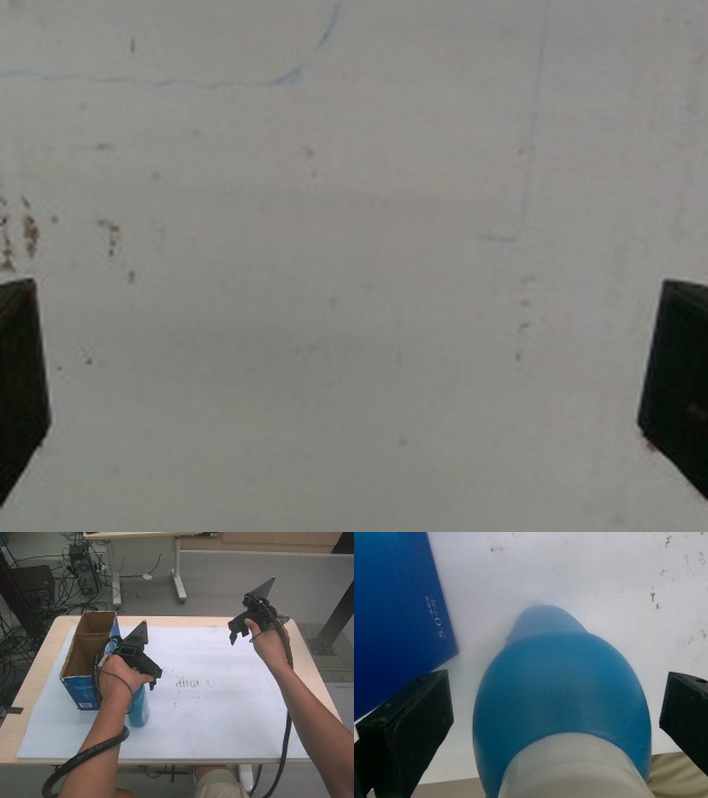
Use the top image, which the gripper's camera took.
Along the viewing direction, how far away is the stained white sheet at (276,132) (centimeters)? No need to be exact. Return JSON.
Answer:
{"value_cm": 25}
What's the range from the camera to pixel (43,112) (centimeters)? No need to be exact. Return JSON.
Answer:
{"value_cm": 24}
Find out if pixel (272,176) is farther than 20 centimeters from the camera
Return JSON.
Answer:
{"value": true}
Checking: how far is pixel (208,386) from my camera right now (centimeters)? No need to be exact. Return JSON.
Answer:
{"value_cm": 27}
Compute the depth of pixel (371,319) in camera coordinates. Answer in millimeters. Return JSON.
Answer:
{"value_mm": 261}
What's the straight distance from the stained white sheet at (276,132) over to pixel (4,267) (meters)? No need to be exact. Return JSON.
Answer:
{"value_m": 0.12}
